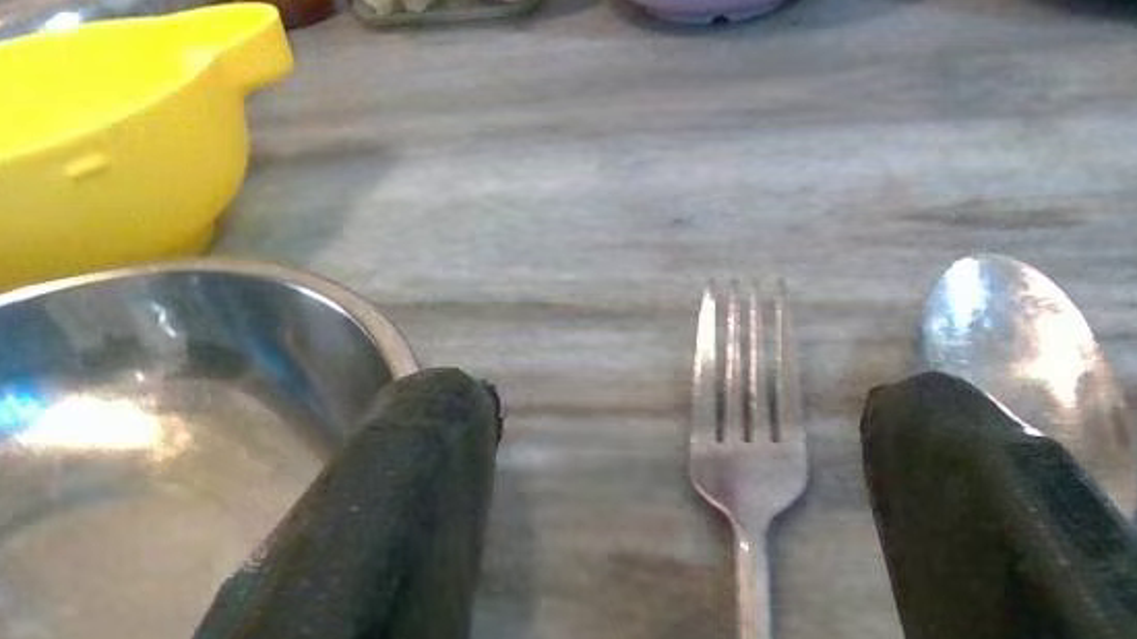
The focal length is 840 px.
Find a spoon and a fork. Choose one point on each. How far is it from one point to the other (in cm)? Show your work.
Spoon: pixel (1024, 362), depth: about 16.2 cm
Fork: pixel (751, 441), depth: about 16.8 cm
Gap across the image: about 5.4 cm
Depth gap = 16.8 - 16.2 = 0.6 cm
Straight-line distance = sqrt(gap across the image^2 + depth gap^2) = sqrt(5.4^2 + 0.6^2) = 5.4 cm
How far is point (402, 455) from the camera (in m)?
0.076
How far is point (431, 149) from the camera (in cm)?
29.5
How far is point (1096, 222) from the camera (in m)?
0.217
